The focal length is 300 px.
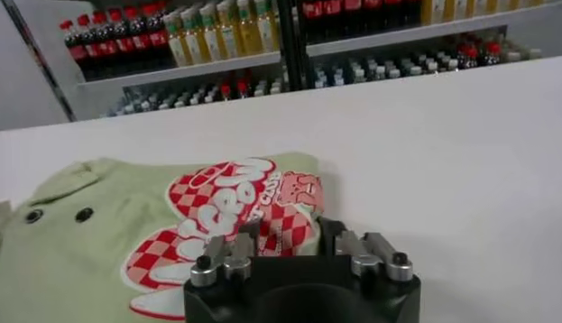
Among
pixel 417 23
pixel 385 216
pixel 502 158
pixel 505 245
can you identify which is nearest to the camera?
pixel 505 245

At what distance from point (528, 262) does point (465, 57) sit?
1.167 metres

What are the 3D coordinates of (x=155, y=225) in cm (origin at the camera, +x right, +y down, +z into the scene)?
(-11.5, 5.9, 27.6)

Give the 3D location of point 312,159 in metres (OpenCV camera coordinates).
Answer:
(0.033, -0.002, 0.311)

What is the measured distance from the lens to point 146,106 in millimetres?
1340

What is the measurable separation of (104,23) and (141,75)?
238 mm

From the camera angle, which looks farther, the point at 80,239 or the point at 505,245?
the point at 80,239

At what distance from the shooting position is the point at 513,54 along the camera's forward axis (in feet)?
3.554

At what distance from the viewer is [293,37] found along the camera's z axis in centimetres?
103.4

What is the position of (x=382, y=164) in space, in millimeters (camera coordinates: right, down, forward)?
(101, 3, 293)

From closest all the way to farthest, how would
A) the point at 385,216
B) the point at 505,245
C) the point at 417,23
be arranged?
the point at 505,245 < the point at 385,216 < the point at 417,23

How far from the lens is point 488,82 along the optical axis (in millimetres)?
401

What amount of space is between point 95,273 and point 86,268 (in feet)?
0.044

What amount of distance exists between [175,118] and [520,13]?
1188 millimetres

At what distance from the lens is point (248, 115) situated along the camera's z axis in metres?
0.445

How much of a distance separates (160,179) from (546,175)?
1.214 feet

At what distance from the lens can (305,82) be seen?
3.755 feet

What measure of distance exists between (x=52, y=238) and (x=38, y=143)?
0.308 m

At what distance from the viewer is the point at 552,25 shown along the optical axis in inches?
43.47

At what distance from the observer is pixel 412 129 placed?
0.338 m

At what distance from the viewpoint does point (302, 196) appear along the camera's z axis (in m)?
0.245

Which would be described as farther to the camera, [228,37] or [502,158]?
[228,37]
